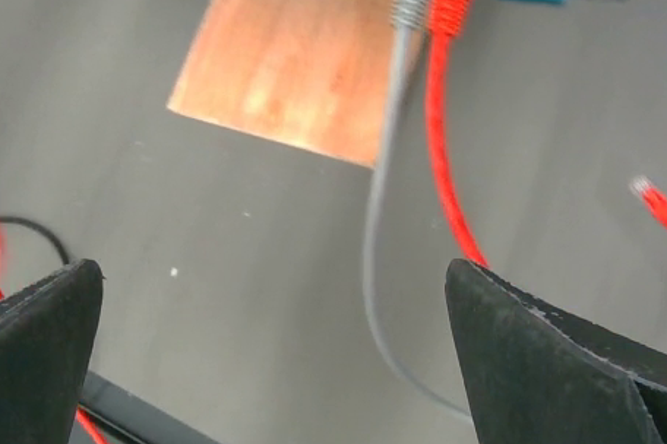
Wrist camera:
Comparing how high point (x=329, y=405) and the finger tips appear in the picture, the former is lower.
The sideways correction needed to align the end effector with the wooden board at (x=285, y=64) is 3 mm right.
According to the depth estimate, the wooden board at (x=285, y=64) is 546 mm from the camera.
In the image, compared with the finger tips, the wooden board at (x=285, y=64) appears higher.
